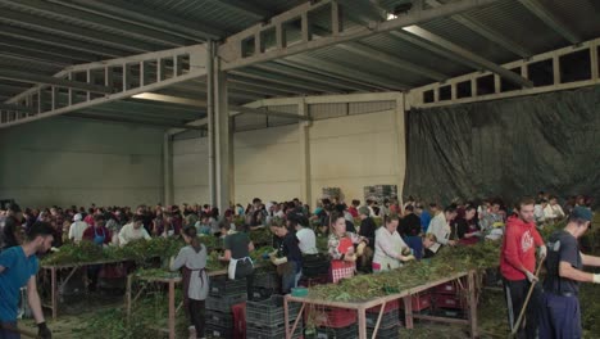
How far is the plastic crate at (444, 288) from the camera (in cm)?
703.7
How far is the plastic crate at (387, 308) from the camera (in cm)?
550.4
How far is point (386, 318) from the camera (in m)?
5.484
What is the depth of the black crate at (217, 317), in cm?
653.9
